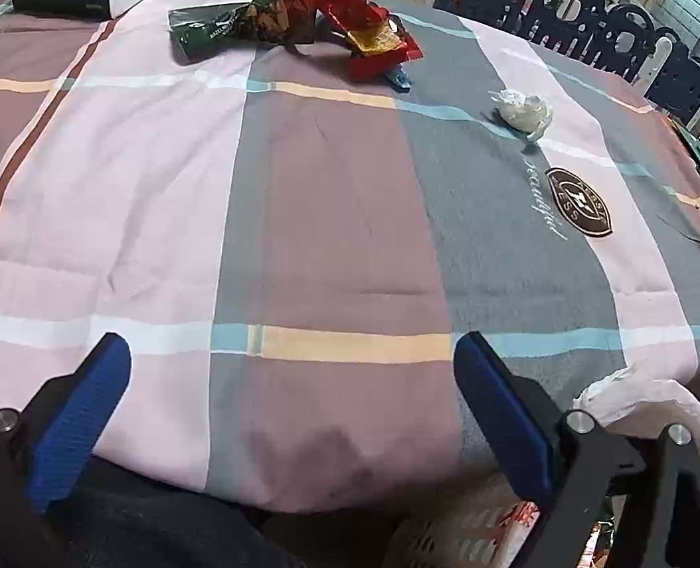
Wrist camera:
[request] From the camera, how far is the surface at (492, 191)? Report lengths in cm.
[reply] 29.2 cm
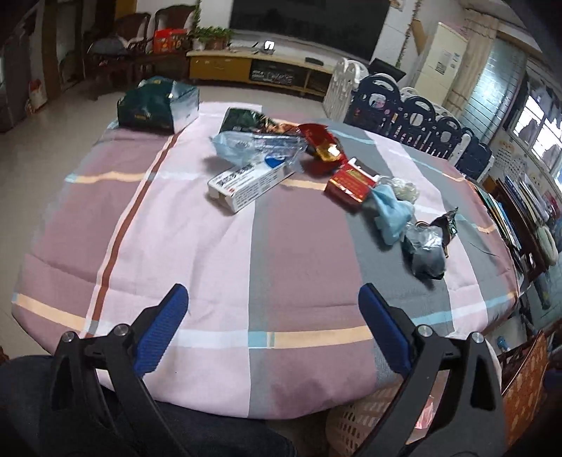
[request] From the camera, how far is the surface at (179, 77)? Report lengths in cm.
[reply] 177.1 cm
